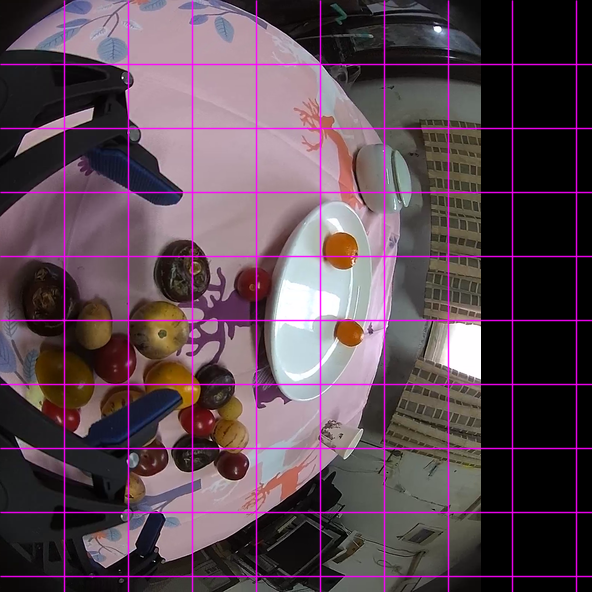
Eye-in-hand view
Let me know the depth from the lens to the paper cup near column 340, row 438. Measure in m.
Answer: About 0.347 m
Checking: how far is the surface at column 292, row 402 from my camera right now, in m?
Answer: About 0.304 m
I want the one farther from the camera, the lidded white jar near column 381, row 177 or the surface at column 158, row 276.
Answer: The lidded white jar near column 381, row 177
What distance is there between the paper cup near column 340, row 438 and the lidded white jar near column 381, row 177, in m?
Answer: About 0.474 m
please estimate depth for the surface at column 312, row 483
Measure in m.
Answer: About 0.967 m
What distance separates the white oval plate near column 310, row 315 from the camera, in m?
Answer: About 0.280 m
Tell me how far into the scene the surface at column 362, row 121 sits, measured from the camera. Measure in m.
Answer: About 0.322 m
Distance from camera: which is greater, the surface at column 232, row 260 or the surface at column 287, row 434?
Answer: The surface at column 287, row 434
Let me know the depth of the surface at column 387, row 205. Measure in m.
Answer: About 0.323 m
